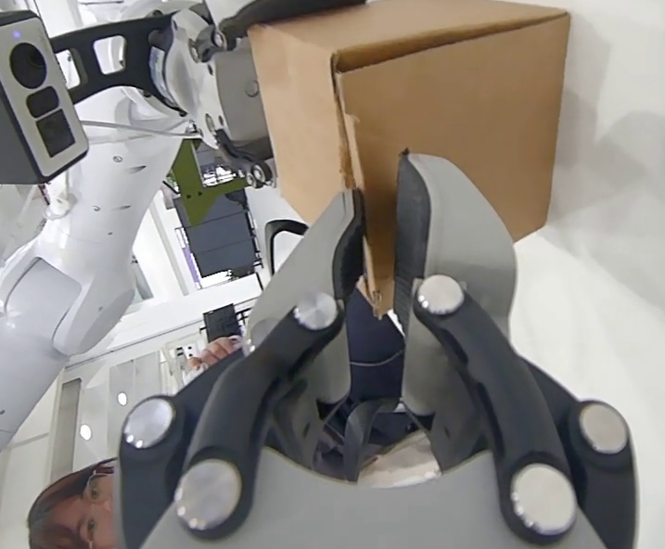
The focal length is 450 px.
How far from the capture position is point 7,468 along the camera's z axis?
4934 mm

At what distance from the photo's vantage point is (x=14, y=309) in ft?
1.454

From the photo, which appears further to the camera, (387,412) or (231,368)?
(387,412)

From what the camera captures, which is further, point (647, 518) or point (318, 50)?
point (647, 518)

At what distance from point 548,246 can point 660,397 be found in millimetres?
65

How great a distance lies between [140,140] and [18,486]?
5776 mm

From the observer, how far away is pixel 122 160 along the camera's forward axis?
0.339 metres

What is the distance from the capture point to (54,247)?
413 millimetres

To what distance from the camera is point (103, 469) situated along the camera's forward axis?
981 millimetres

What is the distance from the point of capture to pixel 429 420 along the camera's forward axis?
0.311 feet

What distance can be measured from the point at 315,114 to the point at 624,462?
0.107m

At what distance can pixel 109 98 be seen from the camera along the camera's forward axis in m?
0.289

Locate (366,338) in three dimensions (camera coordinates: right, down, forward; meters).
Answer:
(0.054, 0.099, 0.753)

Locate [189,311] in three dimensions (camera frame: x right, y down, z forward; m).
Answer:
(-1.764, 0.403, 5.845)

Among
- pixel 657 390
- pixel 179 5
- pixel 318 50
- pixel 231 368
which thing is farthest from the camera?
pixel 179 5

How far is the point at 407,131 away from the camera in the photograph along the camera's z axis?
0.376 ft

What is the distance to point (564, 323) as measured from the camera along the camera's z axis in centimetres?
17.9

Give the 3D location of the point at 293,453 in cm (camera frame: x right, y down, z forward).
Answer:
(-0.7, 3.0, 8.3)

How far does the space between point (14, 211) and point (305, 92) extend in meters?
7.612

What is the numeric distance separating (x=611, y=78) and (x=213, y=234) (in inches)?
185.88

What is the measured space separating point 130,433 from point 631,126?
0.444ft

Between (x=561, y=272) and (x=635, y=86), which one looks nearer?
(x=635, y=86)

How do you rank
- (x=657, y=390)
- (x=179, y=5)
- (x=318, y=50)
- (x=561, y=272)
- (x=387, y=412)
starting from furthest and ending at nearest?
(x=387, y=412)
(x=179, y=5)
(x=561, y=272)
(x=657, y=390)
(x=318, y=50)
